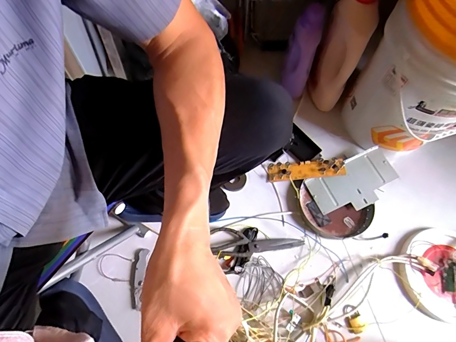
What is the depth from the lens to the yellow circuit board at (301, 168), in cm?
82.9
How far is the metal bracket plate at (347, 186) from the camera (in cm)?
82.2
